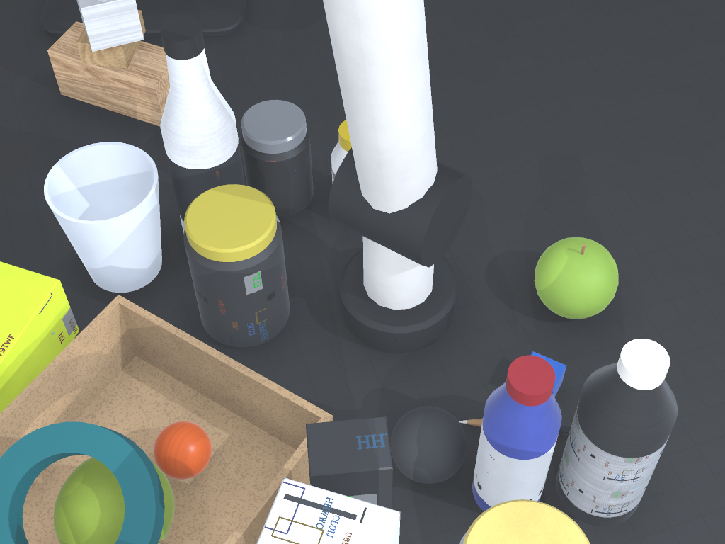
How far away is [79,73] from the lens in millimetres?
1013

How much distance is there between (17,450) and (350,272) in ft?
1.011

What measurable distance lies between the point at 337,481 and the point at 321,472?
1.3 centimetres

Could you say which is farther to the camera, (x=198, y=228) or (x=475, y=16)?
(x=475, y=16)

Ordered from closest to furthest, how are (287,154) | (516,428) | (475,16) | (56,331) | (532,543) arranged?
(532,543)
(516,428)
(56,331)
(287,154)
(475,16)

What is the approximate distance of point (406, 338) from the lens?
0.830m

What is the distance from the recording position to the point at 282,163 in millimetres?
884

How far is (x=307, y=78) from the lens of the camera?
106.4 cm

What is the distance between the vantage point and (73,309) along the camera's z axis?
2.889 ft

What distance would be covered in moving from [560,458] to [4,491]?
0.402 meters

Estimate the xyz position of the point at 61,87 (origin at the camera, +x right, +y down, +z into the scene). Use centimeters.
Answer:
(-30.6, -18.7, 104.3)

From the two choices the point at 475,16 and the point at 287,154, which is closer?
the point at 287,154

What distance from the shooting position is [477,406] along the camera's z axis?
2.679ft

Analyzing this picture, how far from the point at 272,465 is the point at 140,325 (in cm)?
14.9

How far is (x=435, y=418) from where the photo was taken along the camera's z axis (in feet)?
2.448

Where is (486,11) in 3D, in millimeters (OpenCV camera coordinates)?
(136, -286, 1131)

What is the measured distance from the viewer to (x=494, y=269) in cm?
90.4
